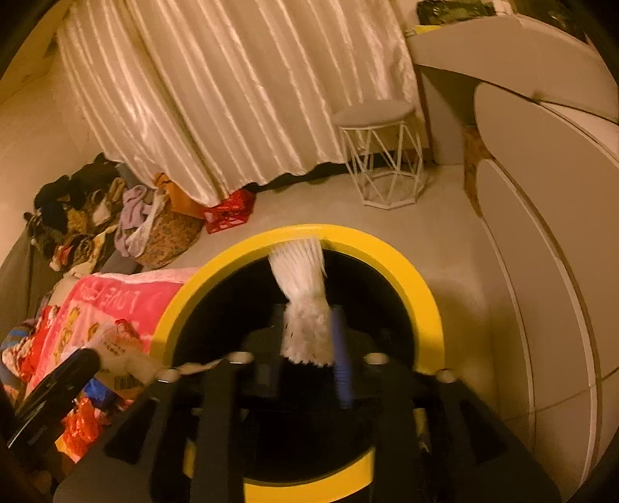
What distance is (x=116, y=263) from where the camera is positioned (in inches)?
51.95

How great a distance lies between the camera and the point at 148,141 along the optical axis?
3.638ft

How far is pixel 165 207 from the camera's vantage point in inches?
49.58

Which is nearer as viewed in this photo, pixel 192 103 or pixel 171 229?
pixel 192 103

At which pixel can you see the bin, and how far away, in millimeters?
(391, 252), 198 millimeters

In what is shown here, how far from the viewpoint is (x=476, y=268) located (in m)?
0.67

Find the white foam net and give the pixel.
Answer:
[305, 306]

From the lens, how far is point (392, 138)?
889 millimetres

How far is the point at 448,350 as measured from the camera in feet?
1.79

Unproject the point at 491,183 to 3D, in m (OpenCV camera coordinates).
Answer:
(0.439, -0.170, 0.424)

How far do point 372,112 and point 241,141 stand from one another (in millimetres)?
756

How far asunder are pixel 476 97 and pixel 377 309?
0.54 meters

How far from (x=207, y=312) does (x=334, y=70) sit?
1.18m

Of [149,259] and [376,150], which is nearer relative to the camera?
[376,150]

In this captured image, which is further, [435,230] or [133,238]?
[133,238]

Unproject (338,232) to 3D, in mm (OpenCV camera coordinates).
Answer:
(31, -22, 240)

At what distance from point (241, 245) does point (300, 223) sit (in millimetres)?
943

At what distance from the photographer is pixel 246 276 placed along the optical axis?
0.908ft

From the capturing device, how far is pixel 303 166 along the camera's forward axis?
1.29m
